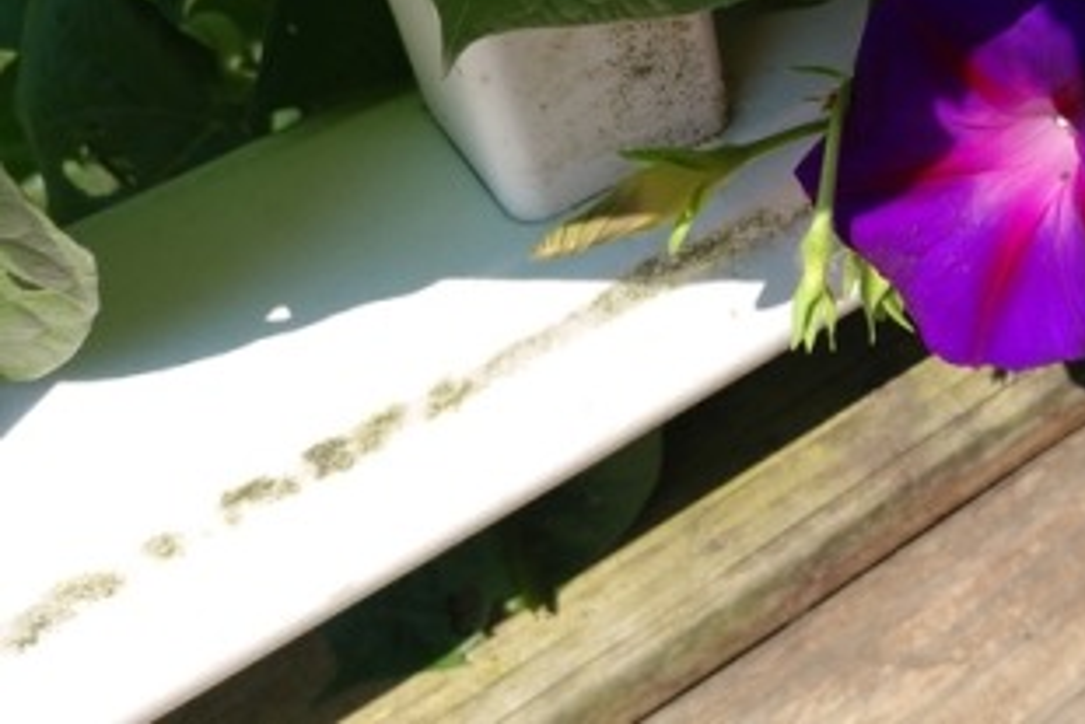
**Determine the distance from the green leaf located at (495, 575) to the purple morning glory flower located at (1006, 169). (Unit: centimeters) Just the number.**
13.3

